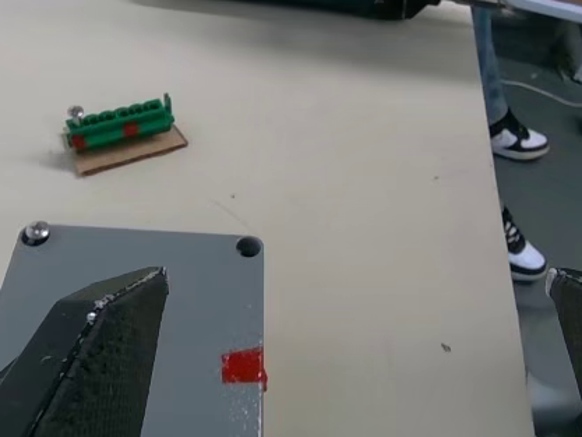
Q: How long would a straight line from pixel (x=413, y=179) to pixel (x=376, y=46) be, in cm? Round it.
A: Around 11cm.
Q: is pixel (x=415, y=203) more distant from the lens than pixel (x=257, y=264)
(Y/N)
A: Y.
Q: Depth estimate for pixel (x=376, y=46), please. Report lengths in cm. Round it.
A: Around 34cm.
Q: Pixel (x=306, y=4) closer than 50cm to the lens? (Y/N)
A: Y.
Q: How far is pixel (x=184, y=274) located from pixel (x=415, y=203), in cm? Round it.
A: Around 14cm.
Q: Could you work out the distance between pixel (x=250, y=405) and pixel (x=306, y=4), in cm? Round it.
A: Around 28cm.
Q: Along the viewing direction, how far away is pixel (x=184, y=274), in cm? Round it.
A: Around 16cm.
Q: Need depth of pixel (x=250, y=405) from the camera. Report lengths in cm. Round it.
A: Around 14cm.
